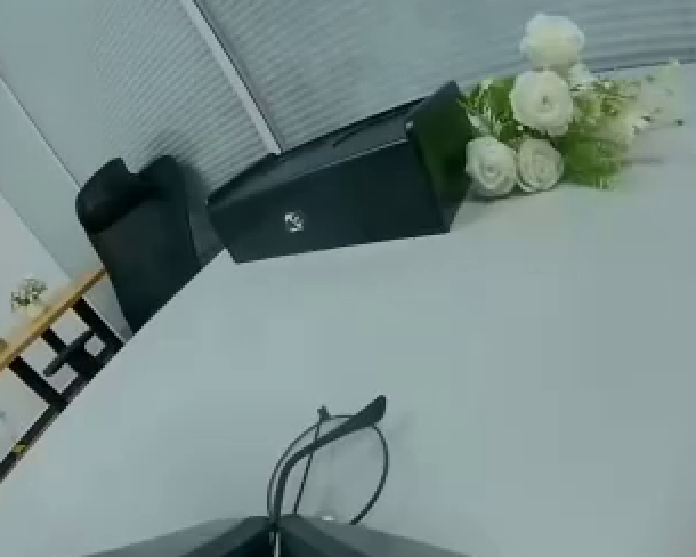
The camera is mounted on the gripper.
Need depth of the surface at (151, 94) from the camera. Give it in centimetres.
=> It's about 90.8 centimetres away.
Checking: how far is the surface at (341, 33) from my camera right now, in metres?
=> Estimated at 0.686 metres.
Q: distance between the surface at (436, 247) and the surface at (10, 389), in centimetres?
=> Estimated: 278.3 centimetres.
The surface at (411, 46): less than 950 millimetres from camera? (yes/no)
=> yes
